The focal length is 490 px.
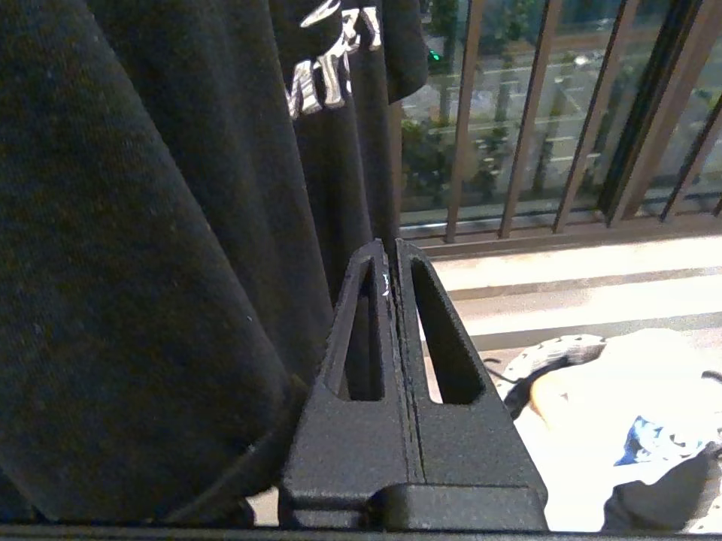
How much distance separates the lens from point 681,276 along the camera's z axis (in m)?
1.152

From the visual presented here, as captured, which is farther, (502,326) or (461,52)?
(502,326)

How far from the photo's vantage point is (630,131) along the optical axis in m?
1.022

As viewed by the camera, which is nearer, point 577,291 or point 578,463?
point 578,463

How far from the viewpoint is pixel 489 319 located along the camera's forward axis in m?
1.249

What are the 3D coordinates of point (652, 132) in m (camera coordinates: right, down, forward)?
(0.573, -0.272, 0.986)

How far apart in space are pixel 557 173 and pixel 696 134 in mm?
276

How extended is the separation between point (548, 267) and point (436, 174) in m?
0.350

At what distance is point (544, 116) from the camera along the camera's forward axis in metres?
0.985

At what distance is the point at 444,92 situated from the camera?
36.58 inches

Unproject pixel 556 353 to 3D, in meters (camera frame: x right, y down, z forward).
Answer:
(0.370, 0.159, 0.945)

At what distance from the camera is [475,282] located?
1135 millimetres

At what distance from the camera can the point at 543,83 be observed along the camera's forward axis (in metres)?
0.930

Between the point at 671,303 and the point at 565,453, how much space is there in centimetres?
69.0

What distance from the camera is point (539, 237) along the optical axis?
1.155 meters

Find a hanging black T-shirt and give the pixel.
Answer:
(87, 225)

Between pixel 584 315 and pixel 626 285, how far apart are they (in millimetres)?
129
